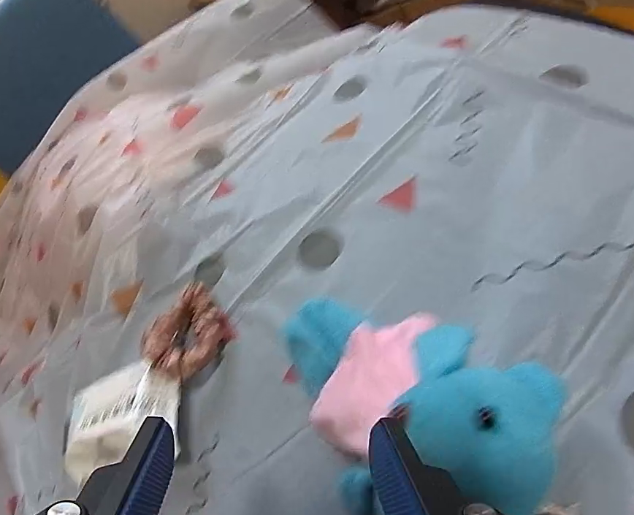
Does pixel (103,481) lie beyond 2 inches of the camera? Yep
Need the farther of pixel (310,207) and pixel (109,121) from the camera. pixel (109,121)
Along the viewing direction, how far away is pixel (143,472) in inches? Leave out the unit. 3
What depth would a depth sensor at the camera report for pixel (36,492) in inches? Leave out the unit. 11
